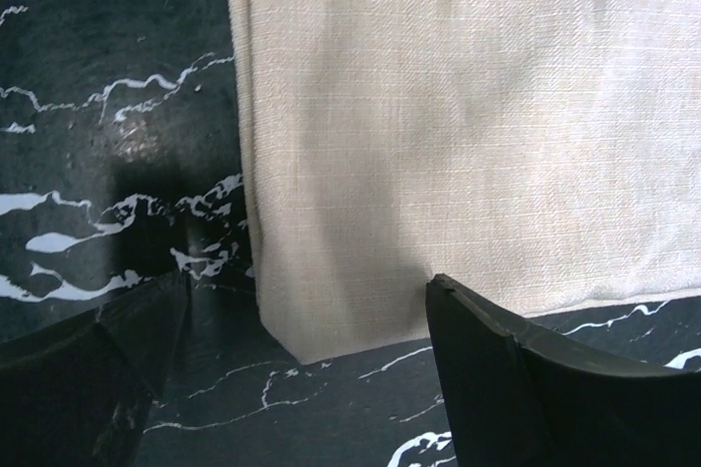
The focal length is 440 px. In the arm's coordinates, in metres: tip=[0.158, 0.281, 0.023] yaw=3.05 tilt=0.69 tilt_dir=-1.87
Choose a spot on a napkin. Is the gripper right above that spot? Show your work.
Napkin: at (501, 136)
Where the gripper would land: (302, 282)
Error right in the image: about 0.073 m
Error up in the image: about 0.049 m
Image right, in the arm's axes = (cos(yaw), sin(yaw)) = (cos(3.05), sin(3.05)) = (-0.996, 0.091)
Image up, in the arm's axes = (-sin(yaw), cos(yaw)) = (-0.091, -0.996)
Move = error right * image right + error up * image up = 0.073 * (-0.996, 0.091) + 0.049 * (-0.091, -0.996) = (-0.077, -0.042) m
Goal = tip + move = (0.158, 0.281) + (-0.077, -0.042) = (0.081, 0.239) m
Distance to move = sqrt((-0.077)^2 + (-0.042)^2) = 0.088 m
Lined up (within 0.02 m)? 0.088 >= 0.02, so no
